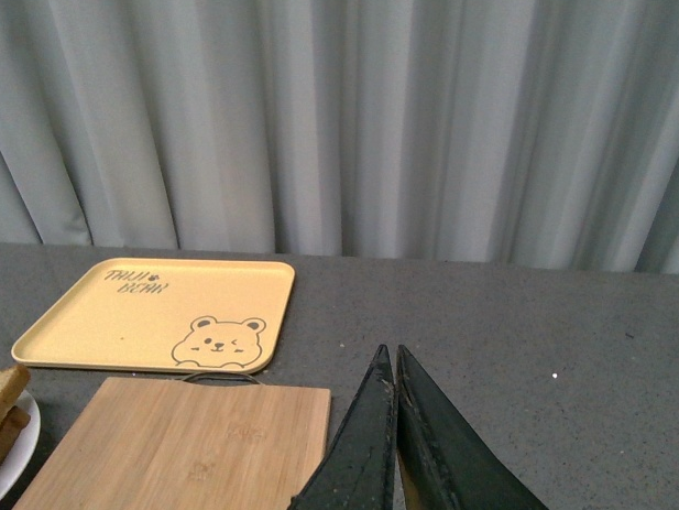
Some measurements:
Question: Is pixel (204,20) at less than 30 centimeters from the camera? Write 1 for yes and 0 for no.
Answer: 0

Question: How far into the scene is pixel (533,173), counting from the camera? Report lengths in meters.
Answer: ~0.668 meters

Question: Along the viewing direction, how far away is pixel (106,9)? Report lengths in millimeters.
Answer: ~543 millimeters

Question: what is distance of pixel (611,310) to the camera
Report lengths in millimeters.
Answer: ~583 millimeters

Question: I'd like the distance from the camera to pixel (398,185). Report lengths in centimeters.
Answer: ~65.6 centimeters

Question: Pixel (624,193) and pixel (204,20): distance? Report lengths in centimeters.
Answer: ~63.6 centimeters

